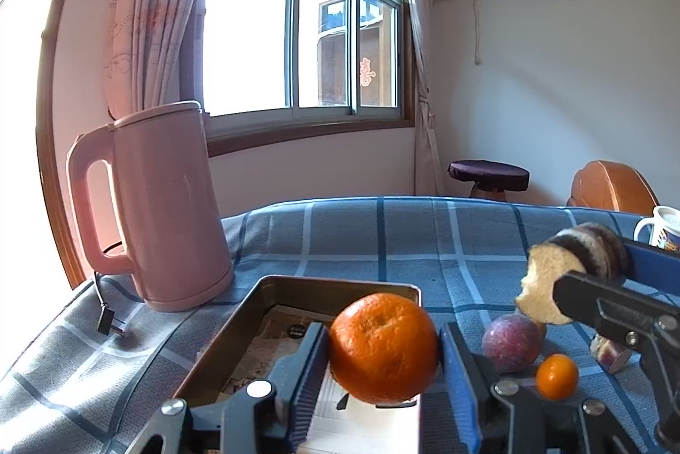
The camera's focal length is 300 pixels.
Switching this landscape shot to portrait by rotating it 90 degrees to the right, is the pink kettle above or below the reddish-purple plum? above
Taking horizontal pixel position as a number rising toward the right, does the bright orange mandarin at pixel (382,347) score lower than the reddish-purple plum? yes
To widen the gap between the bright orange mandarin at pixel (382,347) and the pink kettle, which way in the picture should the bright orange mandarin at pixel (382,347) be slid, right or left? right
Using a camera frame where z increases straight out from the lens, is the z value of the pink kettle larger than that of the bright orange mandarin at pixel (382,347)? yes
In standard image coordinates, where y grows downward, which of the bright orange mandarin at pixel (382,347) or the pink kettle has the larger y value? the bright orange mandarin
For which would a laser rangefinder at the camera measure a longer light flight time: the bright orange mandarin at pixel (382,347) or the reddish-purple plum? the reddish-purple plum
